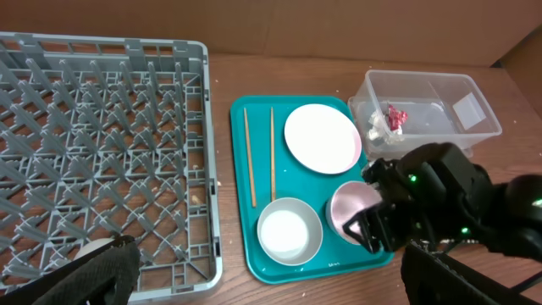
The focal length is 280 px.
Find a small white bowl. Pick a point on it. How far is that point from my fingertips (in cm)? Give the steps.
Where the fingertips would meet: pixel (269, 250), depth ≈ 9.5 cm
Small white bowl: pixel (290, 234), depth ≈ 52.7 cm
Forward = object depth - fingertip depth = 52.7 - 9.5 = 43.2 cm
Right of the fingertips ≈ 3.7 cm
Down from the fingertips ≈ 12.1 cm
Distance = √(forward² + right² + down²) = √(43.2² + 3.7² + 12.1²) = 45.0 cm
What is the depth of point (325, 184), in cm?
60.2
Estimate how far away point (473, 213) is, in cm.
29.5
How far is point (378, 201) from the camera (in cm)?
56.4
